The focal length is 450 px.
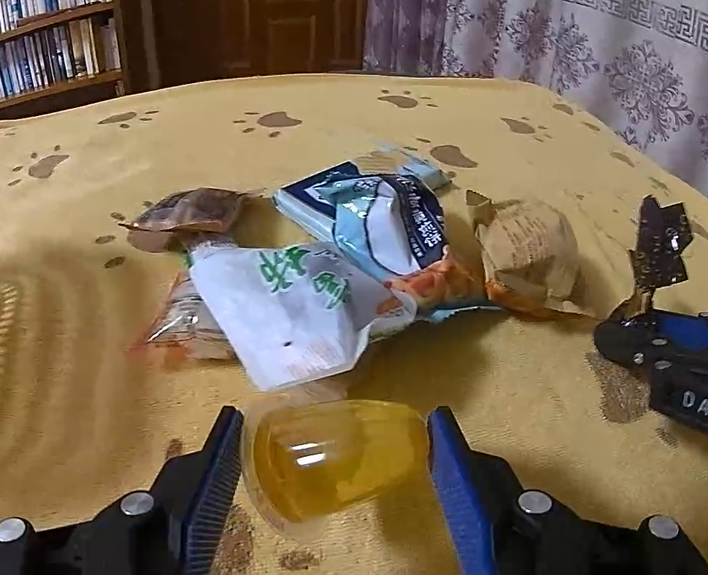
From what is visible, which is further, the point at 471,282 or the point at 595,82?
the point at 595,82

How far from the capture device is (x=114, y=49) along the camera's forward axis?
1.216 metres

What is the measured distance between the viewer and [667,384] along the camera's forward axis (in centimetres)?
13.3

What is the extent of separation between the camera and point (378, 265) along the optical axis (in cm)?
21.9

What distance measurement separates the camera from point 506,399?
0.633 ft

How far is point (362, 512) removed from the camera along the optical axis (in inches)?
5.95

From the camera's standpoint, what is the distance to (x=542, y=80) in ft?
2.791

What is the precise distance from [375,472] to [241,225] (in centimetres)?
20.2

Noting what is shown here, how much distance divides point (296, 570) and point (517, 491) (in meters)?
0.094

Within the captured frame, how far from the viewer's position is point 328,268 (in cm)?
16.6

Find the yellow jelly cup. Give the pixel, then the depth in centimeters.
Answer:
(334, 465), 10.9 centimeters

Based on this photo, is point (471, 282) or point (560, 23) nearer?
point (471, 282)

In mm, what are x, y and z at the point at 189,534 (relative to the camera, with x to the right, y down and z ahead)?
(-28, 43, 66)

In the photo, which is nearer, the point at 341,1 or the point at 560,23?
the point at 560,23

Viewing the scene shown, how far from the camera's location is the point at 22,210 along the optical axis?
274mm

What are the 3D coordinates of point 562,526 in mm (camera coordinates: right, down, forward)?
(38, 42, 66)

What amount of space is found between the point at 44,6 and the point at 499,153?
161.1cm

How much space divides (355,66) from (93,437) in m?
1.732
